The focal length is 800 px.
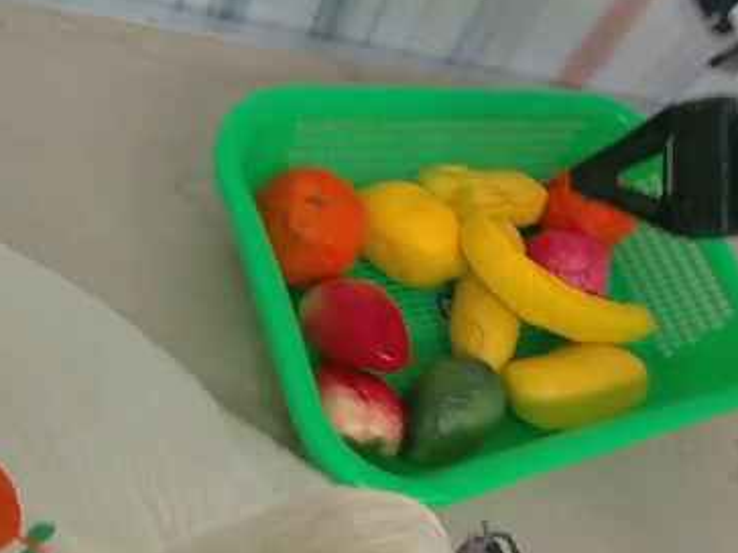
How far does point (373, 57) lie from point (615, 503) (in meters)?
0.422

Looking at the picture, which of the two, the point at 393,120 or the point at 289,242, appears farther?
the point at 393,120

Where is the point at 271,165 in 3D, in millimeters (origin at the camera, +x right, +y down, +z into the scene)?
(-60, -69, 506)

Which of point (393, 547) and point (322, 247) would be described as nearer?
point (393, 547)

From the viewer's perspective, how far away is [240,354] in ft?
1.631

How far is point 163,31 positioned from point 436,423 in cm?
36.6

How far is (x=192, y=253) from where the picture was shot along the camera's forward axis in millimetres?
523

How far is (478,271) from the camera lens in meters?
0.522

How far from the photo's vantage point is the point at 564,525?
0.518m

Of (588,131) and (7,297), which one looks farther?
(588,131)

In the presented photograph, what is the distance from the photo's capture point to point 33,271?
458 millimetres

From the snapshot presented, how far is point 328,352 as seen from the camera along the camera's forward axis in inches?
18.92

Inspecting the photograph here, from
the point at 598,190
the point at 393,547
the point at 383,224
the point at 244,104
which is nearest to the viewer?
the point at 393,547

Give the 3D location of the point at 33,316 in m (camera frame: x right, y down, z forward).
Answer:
(-0.177, 0.021, 0.436)

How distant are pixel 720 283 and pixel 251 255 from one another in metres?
0.361

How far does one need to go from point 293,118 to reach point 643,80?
48.2cm

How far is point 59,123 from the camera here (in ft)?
1.763

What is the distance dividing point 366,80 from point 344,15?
6.3 centimetres

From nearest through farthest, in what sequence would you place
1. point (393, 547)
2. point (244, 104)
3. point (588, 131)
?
point (393, 547) < point (244, 104) < point (588, 131)

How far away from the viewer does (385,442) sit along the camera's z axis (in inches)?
17.67

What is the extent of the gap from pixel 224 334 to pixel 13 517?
164 mm

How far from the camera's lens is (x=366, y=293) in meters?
0.485

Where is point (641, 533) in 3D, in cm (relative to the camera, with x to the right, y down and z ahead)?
(19.2, 18.2, 53.8)
